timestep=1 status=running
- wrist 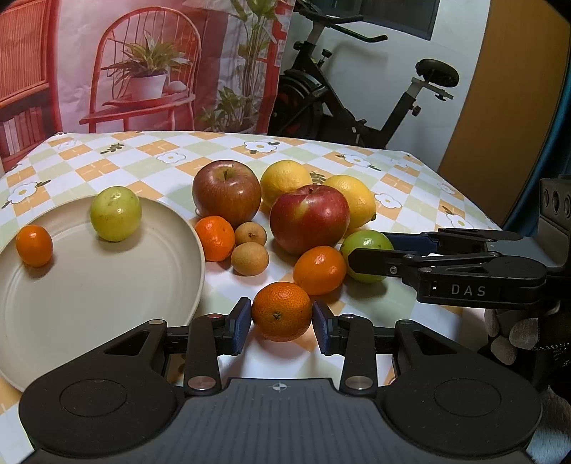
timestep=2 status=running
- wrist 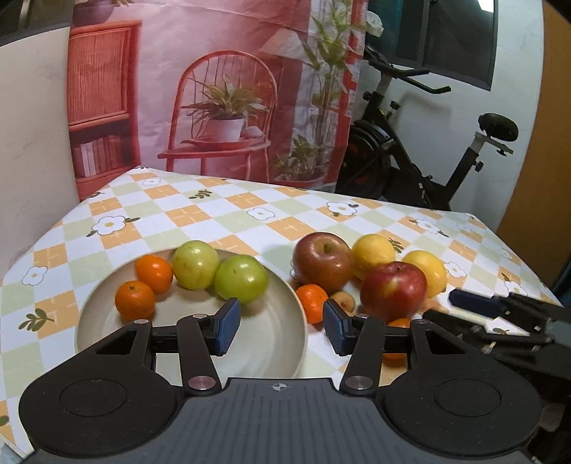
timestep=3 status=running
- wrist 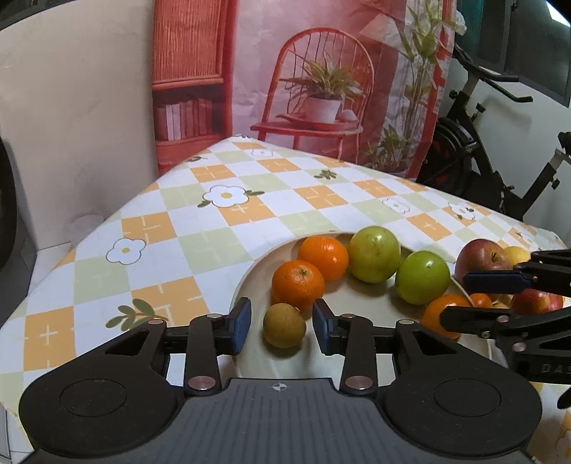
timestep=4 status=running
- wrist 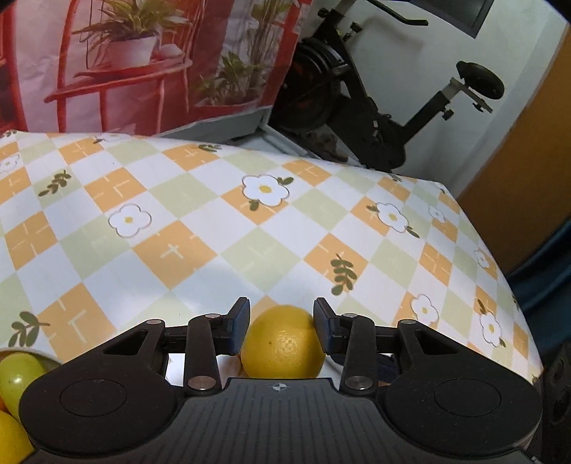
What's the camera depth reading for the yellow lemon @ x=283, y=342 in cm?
14.1
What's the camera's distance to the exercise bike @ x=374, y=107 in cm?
85.2
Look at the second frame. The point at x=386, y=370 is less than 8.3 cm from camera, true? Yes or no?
No.
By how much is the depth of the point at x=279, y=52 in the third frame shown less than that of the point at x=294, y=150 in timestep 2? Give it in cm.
51.0
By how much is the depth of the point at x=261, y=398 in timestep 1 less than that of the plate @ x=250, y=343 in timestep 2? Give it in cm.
15.7
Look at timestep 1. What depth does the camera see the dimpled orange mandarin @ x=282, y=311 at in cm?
14.2
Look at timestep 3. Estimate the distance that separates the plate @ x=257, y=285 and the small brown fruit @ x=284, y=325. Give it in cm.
4.2
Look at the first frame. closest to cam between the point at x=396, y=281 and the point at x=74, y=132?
point at x=396, y=281
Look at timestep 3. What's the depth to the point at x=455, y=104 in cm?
102.1
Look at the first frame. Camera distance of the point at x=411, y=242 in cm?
21.5
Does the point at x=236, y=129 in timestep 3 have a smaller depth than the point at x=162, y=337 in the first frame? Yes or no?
No.
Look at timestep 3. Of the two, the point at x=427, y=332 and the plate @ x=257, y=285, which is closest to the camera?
point at x=427, y=332
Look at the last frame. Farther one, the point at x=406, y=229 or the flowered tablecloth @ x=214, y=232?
point at x=406, y=229
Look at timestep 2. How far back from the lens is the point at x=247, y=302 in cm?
23.6
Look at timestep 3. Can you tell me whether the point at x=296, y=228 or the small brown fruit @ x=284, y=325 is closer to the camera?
small brown fruit @ x=284, y=325
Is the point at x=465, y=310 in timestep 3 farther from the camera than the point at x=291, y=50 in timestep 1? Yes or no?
No.
